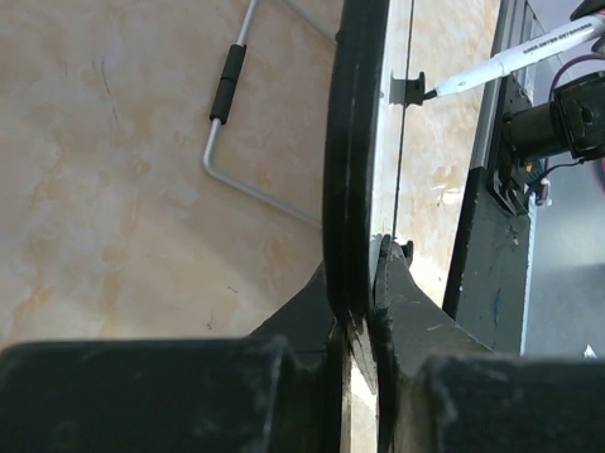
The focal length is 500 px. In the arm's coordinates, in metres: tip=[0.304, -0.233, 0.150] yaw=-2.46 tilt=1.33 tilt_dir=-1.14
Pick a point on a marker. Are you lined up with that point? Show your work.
Marker: at (589, 27)
Going straight down, the gripper lands at: (160, 299)
Gap right in the image ≈ 0.081 m
Gap up in the image ≈ 0.102 m
Image right, in the arm's axes = (cos(yaw), sin(yaw)) = (cos(-2.46), sin(-2.46)) = (-0.777, -0.630)
Image up, in the arm's axes = (-sin(yaw), cos(yaw)) = (0.630, -0.777)
Move = gap right × image right + gap up × image up = 0.081 × (-0.777, -0.630) + 0.102 × (0.630, -0.777) = (0.001, -0.130) m
Target = tip + move = (0.304, -0.233) + (0.001, -0.130) = (0.305, -0.363) m
Length of the move = √(0.001² + (-0.130)²) = 0.130 m
Lined up (within 0.02 m)? 0.130 ≥ 0.02, so no
